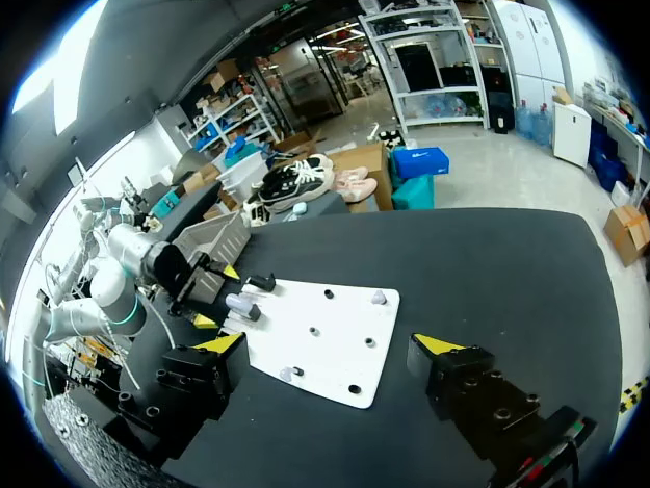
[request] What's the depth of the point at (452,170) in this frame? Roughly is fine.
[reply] 166 cm
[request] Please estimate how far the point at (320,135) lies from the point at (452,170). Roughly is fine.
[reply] 284 cm
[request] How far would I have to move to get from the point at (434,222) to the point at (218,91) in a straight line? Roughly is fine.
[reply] 420 cm
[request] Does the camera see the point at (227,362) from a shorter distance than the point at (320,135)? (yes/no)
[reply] yes
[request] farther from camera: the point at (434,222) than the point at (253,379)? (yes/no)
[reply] yes
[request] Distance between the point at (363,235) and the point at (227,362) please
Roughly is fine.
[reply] 34 cm
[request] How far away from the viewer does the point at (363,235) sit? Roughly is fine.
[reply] 39 cm
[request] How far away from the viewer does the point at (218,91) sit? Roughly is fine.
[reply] 284 cm
